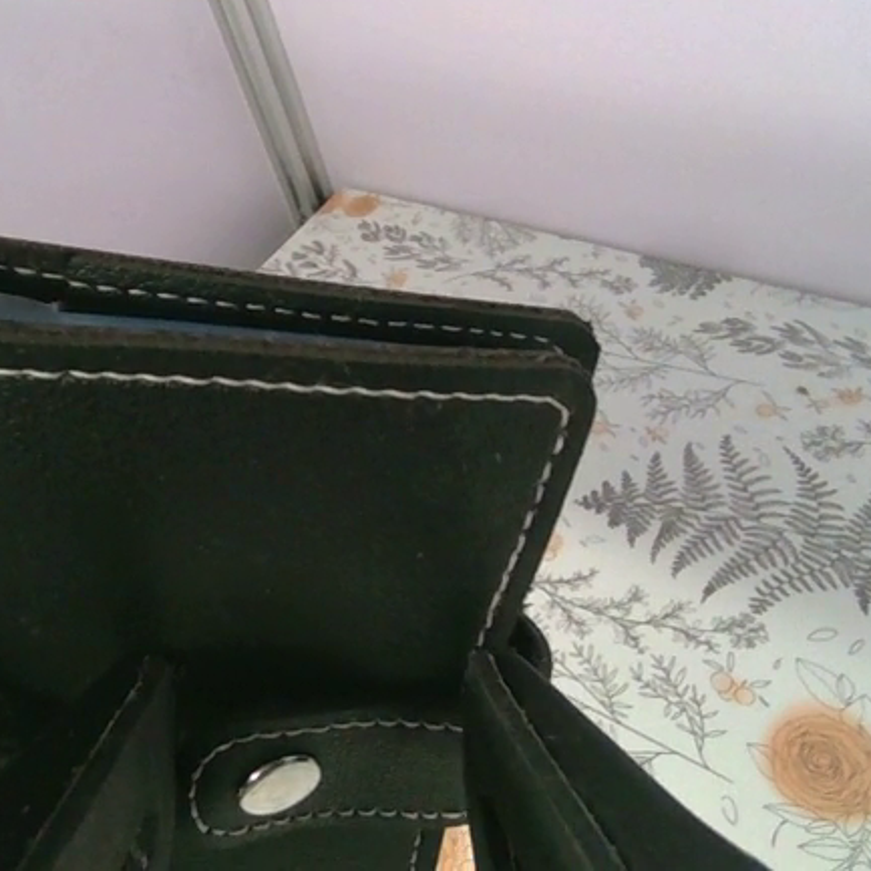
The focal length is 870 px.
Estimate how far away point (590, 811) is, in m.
0.06
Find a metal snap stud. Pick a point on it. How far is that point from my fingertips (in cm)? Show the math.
Where the fingertips would meet: at (330, 703), depth ≈ 9.5 cm
Metal snap stud: at (282, 781), depth ≈ 9.6 cm
Forward = object depth − fingertip depth = 9.6 − 9.5 = 0.1 cm
Right of the fingertips ≈ -0.5 cm
Down from the fingertips ≈ 0.9 cm
Straight-line distance = √(forward² + right² + down²) = √(0.1² + (-0.5)² + 0.9²) = 1.0 cm
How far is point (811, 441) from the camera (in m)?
0.45
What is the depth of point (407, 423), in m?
0.08
